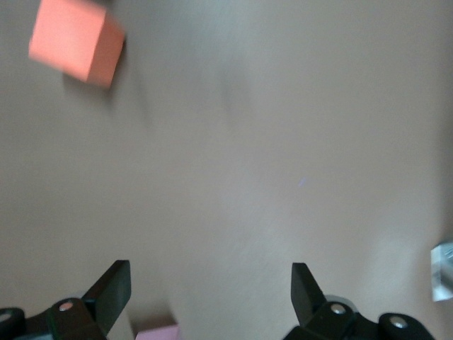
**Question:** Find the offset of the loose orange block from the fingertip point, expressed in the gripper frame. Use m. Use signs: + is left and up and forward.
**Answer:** [0.136, 0.175, 0.115]

